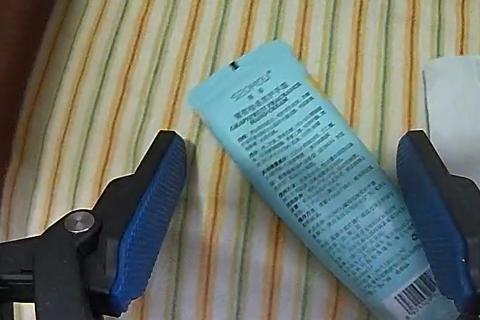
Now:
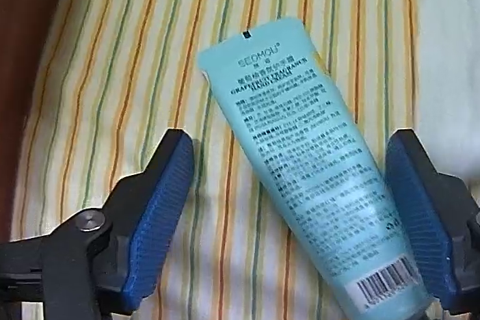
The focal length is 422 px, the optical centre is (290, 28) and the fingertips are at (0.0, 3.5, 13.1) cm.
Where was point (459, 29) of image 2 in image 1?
[470, 109]
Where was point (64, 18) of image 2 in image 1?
[48, 56]
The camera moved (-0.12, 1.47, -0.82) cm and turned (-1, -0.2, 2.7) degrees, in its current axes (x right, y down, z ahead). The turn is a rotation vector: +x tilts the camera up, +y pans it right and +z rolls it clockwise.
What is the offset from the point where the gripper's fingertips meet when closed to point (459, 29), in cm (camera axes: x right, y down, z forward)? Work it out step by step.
In image 1: (470, 109)
Lens distortion: too large to triangulate
Depth ≈ 12.7 cm
Right of the camera ≈ 5.4 cm
Down from the camera ≈ 0.0 cm
From the fingertips = (right, down, depth) - fingertips = (5.4, 0.0, 12.7) - (0.0, 3.5, 13.1) = (5.4, -3.5, -0.4) cm
If I closed now, would that point be between the fingertips? no
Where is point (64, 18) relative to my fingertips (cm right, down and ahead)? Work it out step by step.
In image 1: (48, 56)
Lens distortion: too large to triangulate
Depth ≈ 13.5 cm
Right of the camera ≈ -8.1 cm
Down from the camera ≈ -0.4 cm
From the fingertips = (right, down, depth) - fingertips = (-8.1, -0.4, 13.5) - (0.0, 3.5, 13.1) = (-8.1, -3.9, 0.4) cm
If I closed now, would that point be between the fingertips? no
